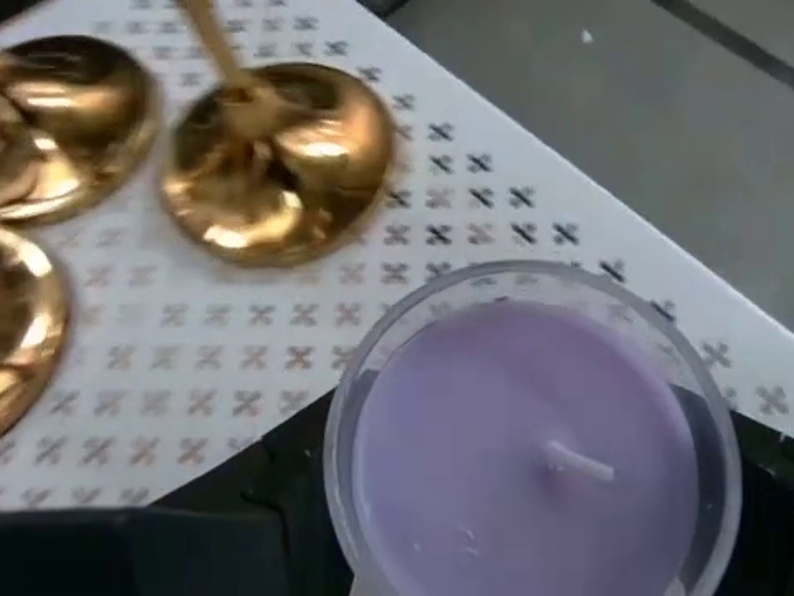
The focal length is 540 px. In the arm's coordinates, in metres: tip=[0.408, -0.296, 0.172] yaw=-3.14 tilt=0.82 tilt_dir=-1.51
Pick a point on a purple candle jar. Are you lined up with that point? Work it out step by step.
Purple candle jar: pixel (535, 474)
Where the gripper would land if it went straight down: (510, 391)
Offset right in the image ~ 0.001 m
Offset up in the image ~ -0.021 m
Image right, in the arm's axes = (cos(yaw), sin(yaw)) = (cos(-3.14), sin(-3.14)) = (-1.000, -0.002)
Image up, in the arm's axes = (-sin(yaw), cos(yaw)) = (0.002, -1.000)
Move = offset right * image right + offset up * image up = 0.001 * (-1.000, -0.002) + (-0.021) * (0.002, -1.000) = (-0.001, 0.021) m
New position = tip + move = (0.408, -0.296) + (-0.001, 0.021) = (0.407, -0.275) m
Distance to move = sqrt((-0.001)**2 + 0.021**2) = 0.021 m
Lined up (within 0.02 m)? 0.021 >= 0.02, so no
